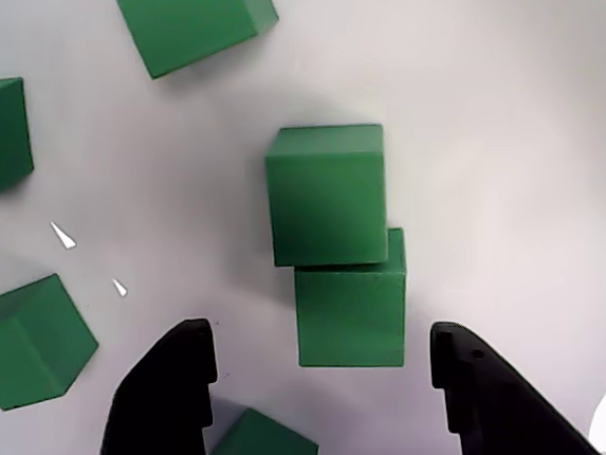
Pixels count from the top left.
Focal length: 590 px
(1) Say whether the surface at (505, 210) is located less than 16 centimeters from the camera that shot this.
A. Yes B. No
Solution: A
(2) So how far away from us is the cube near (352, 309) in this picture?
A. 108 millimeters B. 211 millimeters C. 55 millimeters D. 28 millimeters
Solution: A
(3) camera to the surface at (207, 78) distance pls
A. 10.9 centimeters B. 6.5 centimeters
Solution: A
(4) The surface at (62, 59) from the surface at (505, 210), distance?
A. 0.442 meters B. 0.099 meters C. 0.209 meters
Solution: B
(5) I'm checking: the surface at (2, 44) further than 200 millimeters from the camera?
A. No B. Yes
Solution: A
